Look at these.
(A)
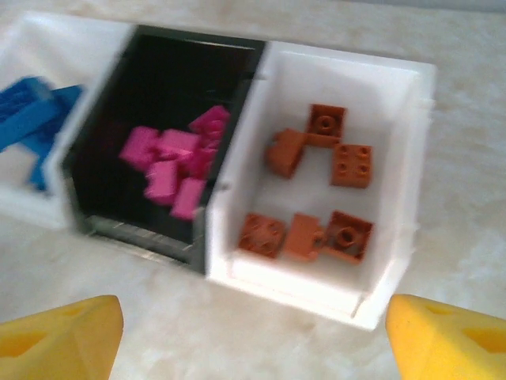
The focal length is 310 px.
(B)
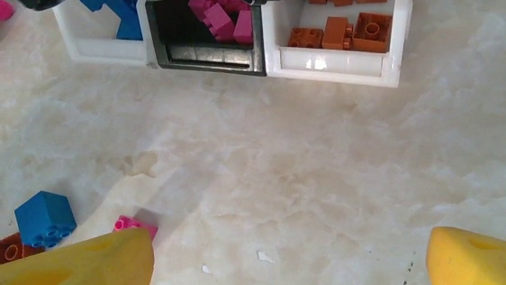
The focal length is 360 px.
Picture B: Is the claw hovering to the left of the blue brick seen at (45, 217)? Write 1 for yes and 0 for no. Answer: 0
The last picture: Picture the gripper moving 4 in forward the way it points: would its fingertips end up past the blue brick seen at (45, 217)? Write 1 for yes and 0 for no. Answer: 0
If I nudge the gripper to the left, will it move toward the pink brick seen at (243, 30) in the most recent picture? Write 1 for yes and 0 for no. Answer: 1
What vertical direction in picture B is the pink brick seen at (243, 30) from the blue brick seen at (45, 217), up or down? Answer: Up
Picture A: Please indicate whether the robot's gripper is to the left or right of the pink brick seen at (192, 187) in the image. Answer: Right
